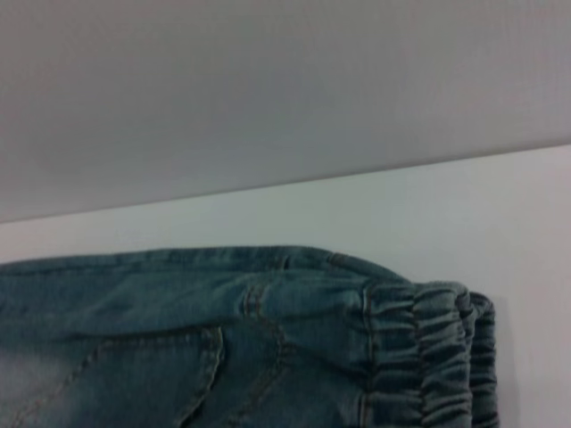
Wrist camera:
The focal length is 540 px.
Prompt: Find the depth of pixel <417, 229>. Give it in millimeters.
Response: Around 331 mm

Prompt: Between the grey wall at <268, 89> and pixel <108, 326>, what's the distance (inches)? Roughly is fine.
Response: Around 7 in

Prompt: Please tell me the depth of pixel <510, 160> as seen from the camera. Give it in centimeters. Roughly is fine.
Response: Around 34 cm

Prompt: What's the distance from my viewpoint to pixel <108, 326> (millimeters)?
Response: Around 361 mm

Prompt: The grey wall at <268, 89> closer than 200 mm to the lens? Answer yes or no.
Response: No

